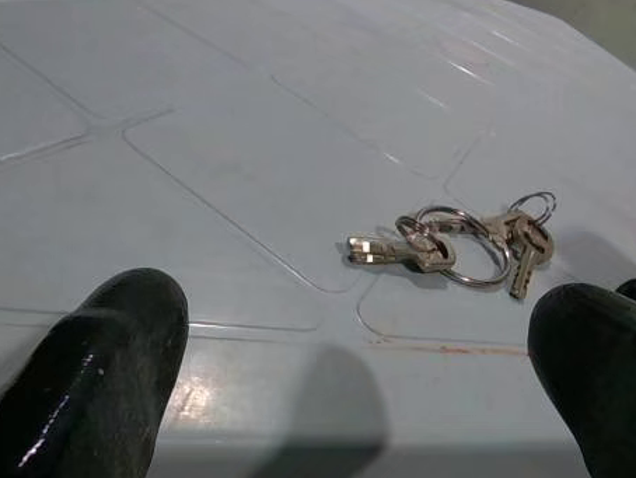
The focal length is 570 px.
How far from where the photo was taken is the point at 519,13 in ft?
2.698

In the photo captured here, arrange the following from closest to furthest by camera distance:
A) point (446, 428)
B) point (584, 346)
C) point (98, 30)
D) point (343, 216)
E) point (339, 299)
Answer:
point (584, 346) → point (446, 428) → point (339, 299) → point (343, 216) → point (98, 30)

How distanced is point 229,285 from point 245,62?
18.7 centimetres

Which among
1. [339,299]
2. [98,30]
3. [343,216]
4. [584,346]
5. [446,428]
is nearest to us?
[584,346]

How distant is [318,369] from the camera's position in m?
0.146

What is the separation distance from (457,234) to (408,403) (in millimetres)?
100

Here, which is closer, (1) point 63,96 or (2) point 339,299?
(2) point 339,299

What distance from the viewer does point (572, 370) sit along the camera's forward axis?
0.090 metres

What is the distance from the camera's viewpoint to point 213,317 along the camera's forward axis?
149 millimetres

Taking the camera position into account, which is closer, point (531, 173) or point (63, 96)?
point (63, 96)

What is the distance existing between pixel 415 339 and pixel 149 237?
0.083 m

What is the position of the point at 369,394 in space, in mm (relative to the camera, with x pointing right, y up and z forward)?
(13, -39, 144)

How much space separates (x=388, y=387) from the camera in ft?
0.486

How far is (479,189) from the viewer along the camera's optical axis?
0.891ft

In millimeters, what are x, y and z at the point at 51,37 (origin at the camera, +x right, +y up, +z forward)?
(-119, 90, 261)

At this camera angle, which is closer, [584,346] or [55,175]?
[584,346]

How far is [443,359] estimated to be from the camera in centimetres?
16.4

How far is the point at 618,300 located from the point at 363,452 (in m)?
0.071

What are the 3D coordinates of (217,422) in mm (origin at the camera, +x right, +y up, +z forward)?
(-21, -40, 123)

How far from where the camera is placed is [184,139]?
0.221 m

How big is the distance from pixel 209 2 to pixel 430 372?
0.316 metres

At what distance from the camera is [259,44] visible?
0.348 m

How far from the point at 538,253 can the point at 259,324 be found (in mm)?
135
